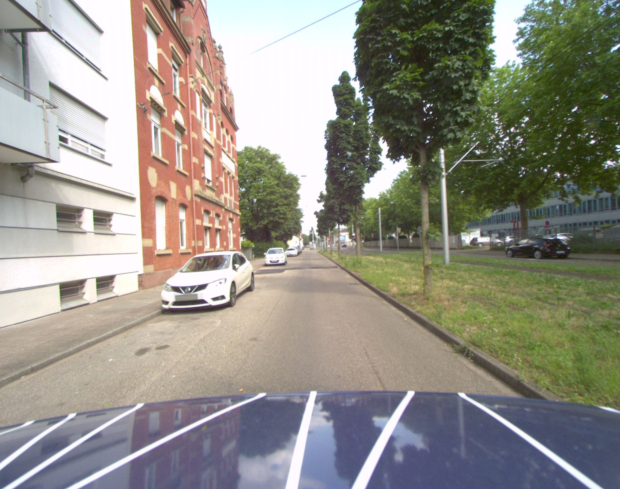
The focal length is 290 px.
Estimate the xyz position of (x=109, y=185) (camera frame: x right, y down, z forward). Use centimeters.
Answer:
(-657, -191, 956)

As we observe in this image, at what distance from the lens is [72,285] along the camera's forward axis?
26.0 feet

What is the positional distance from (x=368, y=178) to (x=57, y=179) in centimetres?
1353

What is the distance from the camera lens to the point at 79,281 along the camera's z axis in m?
8.13

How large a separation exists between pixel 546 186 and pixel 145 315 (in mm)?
32507

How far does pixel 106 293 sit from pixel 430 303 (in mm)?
9733

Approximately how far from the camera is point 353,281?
12.8 m

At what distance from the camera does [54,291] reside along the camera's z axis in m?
7.34

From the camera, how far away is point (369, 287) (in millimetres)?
10321

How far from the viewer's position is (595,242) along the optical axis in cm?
1954

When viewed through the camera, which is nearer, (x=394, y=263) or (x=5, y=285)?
(x=5, y=285)

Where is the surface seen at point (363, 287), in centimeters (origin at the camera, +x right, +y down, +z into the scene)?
(209, 169, 1127)

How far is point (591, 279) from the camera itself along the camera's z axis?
31.1 feet

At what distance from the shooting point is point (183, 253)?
14540 millimetres

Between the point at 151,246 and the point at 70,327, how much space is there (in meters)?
5.77

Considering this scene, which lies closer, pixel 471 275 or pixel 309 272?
pixel 471 275

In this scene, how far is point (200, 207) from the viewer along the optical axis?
16.8m

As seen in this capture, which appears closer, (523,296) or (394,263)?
(523,296)

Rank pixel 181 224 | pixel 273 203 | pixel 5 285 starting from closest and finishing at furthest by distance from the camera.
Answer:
pixel 5 285, pixel 181 224, pixel 273 203

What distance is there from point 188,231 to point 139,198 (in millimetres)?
4541

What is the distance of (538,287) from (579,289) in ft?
3.01

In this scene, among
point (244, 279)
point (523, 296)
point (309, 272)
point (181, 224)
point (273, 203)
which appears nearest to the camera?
point (523, 296)

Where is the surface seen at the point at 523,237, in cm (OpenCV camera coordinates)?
(2068, -72, 2760)
